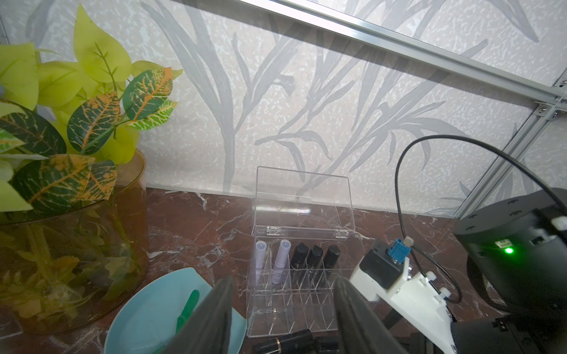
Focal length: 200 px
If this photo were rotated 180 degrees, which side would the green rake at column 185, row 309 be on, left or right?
right
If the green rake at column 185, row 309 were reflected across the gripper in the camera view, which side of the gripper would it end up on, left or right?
right
